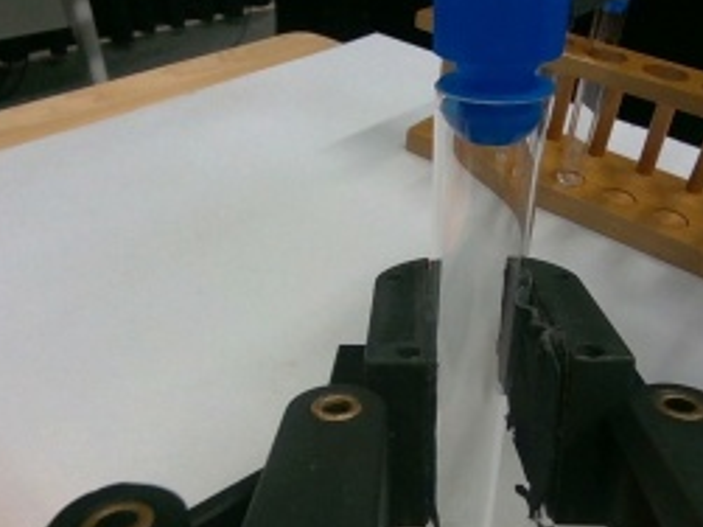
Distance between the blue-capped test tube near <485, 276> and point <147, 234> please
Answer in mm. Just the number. 268
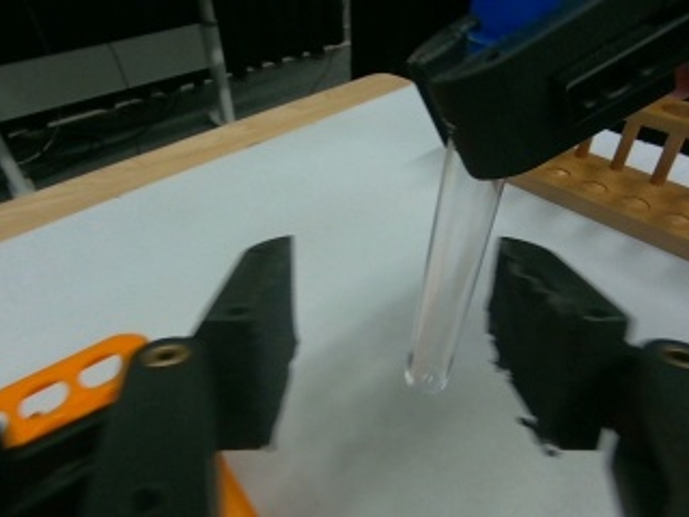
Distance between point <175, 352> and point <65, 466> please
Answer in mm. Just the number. 21
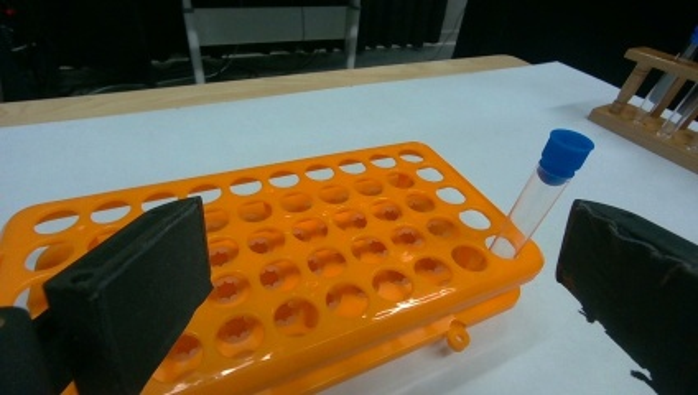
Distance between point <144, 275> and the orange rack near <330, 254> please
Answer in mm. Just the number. 115
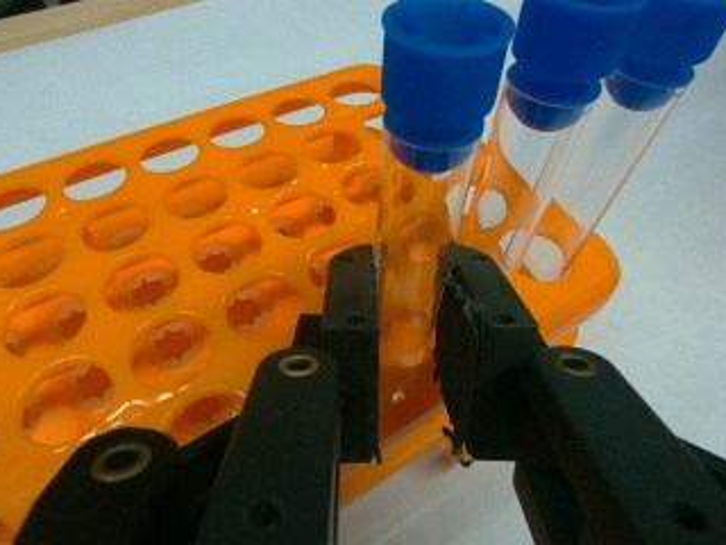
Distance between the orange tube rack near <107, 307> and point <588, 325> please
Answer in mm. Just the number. 152
